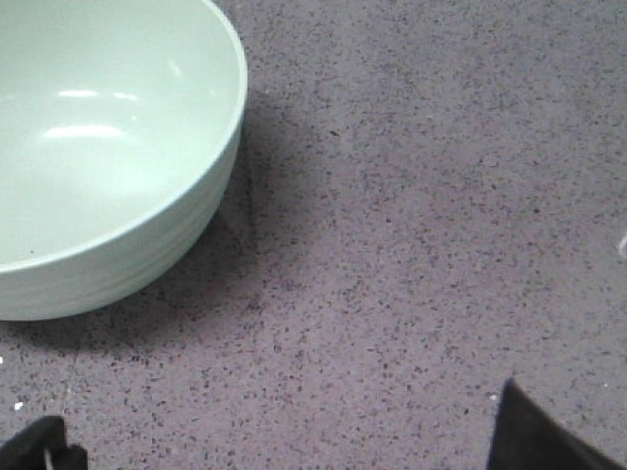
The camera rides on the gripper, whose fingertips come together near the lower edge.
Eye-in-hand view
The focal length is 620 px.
Sideways and up-down adjustment to point the claw at the bowl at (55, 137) in centimeters? Use a full sentence. Pointing the fingers straight at the bowl calls for a shift of 12.7 cm left and 2.6 cm up.
What is the distance between the camera and the bowl in centimeters? Use a full sentence. Along the camera's viewing axis, the bowl is 35.3 cm out.
